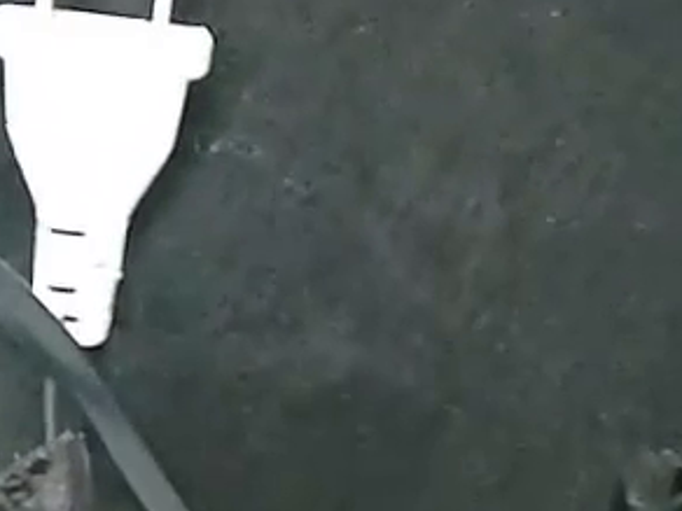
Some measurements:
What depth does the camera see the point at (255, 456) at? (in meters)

approximately 0.143 meters

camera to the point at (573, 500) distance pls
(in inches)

approximately 6.2 inches

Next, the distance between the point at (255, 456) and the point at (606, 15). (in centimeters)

approximately 7.3 centimeters

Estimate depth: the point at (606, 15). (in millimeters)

approximately 146 millimeters

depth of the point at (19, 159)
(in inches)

approximately 5.0 inches

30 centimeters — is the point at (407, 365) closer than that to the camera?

yes

